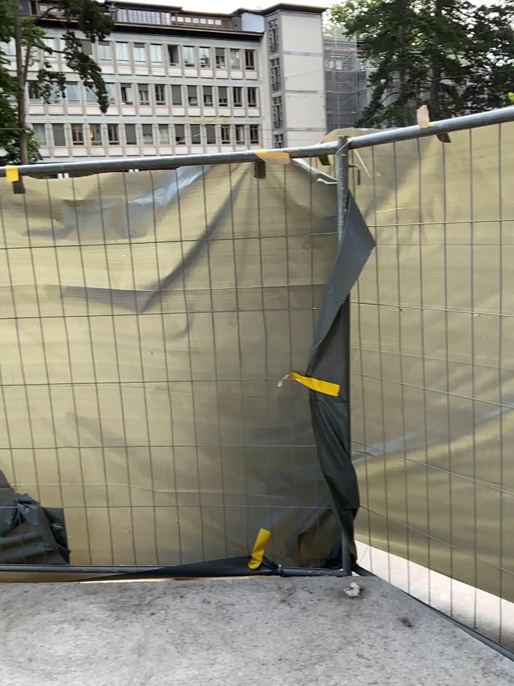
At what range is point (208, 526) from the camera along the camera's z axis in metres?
3.13

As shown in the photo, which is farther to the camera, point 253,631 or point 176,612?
point 176,612

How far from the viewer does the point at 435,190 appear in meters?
2.54

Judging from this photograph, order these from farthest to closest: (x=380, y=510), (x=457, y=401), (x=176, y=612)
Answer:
(x=380, y=510) → (x=457, y=401) → (x=176, y=612)

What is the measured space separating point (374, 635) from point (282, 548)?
77 centimetres

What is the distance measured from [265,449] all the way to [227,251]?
89 cm

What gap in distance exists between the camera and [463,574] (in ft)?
9.69

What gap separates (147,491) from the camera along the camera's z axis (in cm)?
318

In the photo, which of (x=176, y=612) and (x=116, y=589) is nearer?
(x=176, y=612)

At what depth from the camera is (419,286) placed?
2.85m

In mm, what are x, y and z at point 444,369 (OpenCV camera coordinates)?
(782, 111, 2833)

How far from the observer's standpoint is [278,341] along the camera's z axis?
9.18ft

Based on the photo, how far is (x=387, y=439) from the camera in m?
3.11

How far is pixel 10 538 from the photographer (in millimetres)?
3166

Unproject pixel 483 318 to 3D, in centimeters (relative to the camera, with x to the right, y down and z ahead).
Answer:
(87, -9, 263)

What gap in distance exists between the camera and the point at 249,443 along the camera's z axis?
3001 millimetres

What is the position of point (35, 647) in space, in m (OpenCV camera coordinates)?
(-0.81, 1.11, 2.46)

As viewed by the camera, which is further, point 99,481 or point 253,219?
point 99,481

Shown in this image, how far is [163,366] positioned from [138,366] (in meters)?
0.13

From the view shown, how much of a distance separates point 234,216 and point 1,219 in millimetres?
1008

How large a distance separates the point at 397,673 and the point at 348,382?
1.11 meters

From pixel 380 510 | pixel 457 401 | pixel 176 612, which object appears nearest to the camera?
pixel 176 612

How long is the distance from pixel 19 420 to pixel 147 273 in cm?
103
